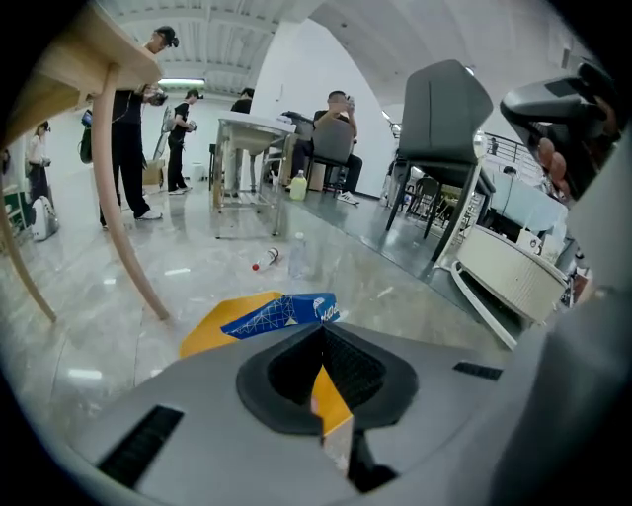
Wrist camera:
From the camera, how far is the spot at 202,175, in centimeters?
Close to 354.1 cm.
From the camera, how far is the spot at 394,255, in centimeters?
Close to 48.7 cm.
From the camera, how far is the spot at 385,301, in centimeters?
Close to 46.7 cm.
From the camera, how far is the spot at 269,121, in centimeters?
Close to 70.0 cm.
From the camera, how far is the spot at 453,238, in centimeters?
Close to 44.1 cm.
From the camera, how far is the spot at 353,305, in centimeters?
Close to 59.4 cm.
